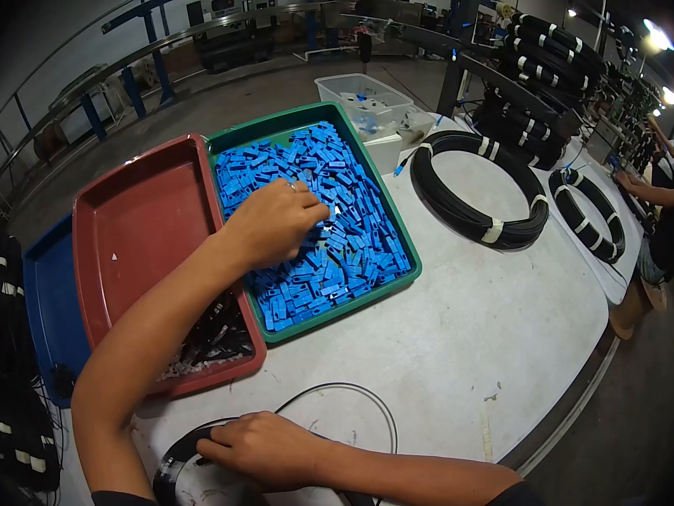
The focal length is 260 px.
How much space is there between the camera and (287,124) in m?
0.380

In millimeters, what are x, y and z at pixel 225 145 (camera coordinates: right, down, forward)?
(-180, -174, 366)

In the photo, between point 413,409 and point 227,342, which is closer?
point 413,409

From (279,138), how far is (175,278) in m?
0.284

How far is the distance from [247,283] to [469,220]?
1.158 feet

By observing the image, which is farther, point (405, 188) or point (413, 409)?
point (405, 188)

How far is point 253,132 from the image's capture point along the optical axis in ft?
1.234

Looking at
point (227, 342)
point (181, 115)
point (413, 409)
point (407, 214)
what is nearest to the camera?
point (413, 409)

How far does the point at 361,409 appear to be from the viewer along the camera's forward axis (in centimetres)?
27.6

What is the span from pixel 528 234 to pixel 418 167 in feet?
0.820

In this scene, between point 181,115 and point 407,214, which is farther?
point 181,115

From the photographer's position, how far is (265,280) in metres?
0.328

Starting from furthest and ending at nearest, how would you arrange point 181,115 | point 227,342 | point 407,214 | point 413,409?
point 181,115, point 407,214, point 227,342, point 413,409

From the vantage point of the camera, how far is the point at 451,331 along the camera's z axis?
0.331 metres

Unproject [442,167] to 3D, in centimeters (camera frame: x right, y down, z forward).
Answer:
(23.6, -19.2, 52.4)

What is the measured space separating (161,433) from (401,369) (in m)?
0.351

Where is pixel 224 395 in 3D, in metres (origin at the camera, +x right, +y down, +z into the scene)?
(-0.148, 0.188, 0.280)

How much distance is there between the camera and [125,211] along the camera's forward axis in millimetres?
312

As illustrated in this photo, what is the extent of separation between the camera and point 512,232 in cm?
37.2

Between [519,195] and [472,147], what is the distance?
0.162 m

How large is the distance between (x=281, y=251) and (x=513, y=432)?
394mm

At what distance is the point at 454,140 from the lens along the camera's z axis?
0.510 m

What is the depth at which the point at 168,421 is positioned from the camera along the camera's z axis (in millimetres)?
248
